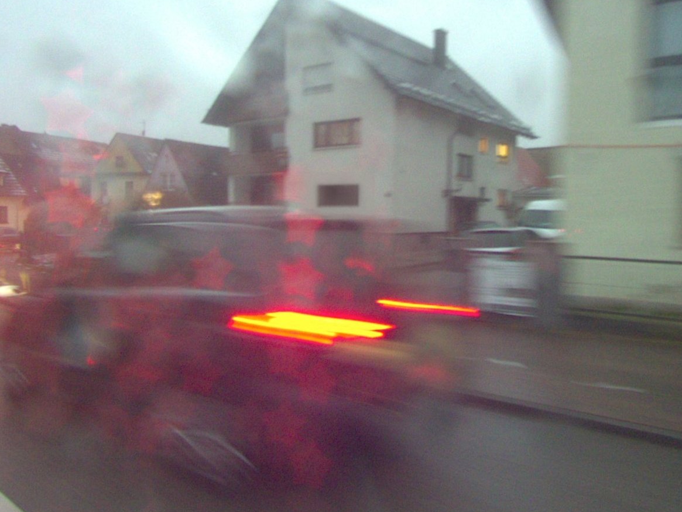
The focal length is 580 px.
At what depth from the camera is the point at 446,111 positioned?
89.5ft

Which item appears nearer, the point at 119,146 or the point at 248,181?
the point at 248,181

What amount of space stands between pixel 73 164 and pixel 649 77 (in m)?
62.2

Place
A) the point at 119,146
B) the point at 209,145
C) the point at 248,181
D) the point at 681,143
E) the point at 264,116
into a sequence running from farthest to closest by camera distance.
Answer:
the point at 119,146 > the point at 209,145 > the point at 248,181 > the point at 264,116 > the point at 681,143

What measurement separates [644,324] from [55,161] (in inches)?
2413

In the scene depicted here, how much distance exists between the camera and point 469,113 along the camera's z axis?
28843mm

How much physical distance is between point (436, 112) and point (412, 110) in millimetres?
2237

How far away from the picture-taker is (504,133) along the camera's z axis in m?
34.9

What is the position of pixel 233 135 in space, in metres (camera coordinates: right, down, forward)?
(-5.94, -6.53, 31.96)

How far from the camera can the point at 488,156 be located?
33.2 meters

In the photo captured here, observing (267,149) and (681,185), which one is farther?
(267,149)

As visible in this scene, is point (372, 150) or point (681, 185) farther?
point (372, 150)

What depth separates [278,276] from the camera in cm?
456

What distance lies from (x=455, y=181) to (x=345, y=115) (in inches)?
278

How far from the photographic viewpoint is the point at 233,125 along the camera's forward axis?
105ft

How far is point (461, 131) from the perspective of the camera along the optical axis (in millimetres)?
31059

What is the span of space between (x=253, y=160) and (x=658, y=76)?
77.5 ft

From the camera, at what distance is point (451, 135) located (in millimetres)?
29534

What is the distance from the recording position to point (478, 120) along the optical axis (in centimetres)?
3014

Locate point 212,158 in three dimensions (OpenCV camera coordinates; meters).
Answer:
(-9.09, -6.68, 40.72)

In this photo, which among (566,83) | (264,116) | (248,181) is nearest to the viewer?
(566,83)

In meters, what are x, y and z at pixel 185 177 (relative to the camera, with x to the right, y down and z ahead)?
(-10.07, -4.93, 37.56)

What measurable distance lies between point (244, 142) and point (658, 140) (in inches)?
1027
